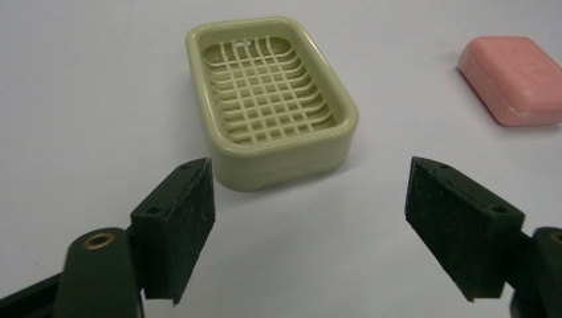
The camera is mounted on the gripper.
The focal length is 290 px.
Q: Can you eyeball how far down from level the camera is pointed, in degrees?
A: 54
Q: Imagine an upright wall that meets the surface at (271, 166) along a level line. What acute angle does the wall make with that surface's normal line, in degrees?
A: 84
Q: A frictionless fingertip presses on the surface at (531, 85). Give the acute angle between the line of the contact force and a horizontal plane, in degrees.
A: 84
